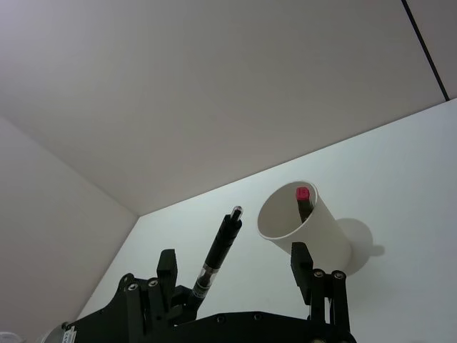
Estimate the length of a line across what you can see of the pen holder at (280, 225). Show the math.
True span ≈ 12.5 cm
Edges: (268, 198), (351, 250)
Span in the image = √((351 − 268)² + (250 − 198)²) = 98 px
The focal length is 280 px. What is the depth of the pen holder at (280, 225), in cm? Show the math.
Depth = focal length × true span / span in the image = 280 × 12.5 / 98 = 35.7 cm
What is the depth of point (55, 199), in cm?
83.5
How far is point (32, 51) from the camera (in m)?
0.60
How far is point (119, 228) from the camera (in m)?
0.95
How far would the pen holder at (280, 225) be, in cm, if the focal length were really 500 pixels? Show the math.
Depth = focal length × true span / span in the image = 500 × 12.5 / 98 = 63.8 cm
